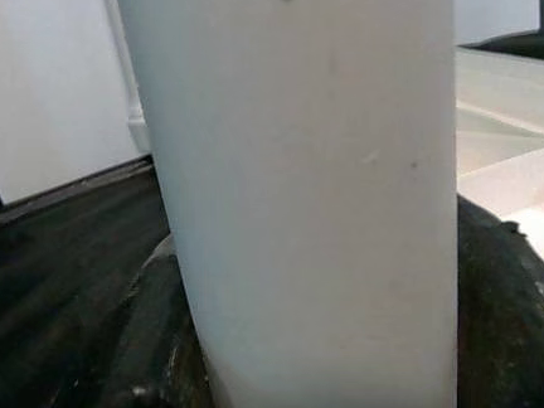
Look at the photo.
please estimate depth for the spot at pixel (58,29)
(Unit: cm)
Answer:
It's roughly 53.9 cm from the lens.
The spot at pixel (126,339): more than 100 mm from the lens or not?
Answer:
no
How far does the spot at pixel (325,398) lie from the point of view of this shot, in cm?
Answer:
6.2 cm or so.
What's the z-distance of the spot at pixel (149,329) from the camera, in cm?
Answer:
I'd say 6.1 cm.
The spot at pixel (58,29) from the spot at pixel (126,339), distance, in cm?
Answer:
Straight line: 56.4 cm.
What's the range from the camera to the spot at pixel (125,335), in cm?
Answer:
It's 6.2 cm away.
